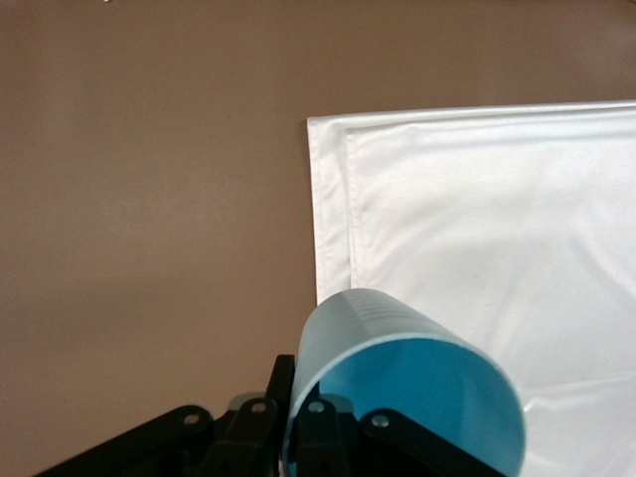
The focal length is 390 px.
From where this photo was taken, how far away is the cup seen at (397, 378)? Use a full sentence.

Seen from the camera, the cup seen at (397, 378) lies at a depth of 20 centimeters.

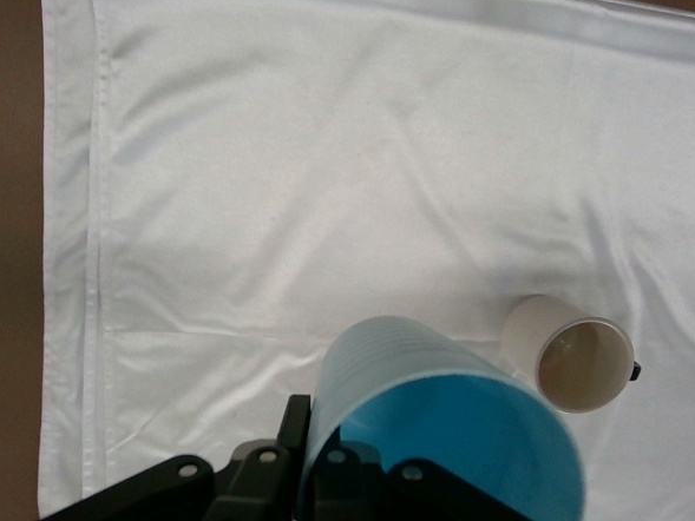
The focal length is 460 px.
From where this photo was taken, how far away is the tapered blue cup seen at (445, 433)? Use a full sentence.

Seen from the camera, the tapered blue cup seen at (445, 433) lies at a depth of 20 centimeters.

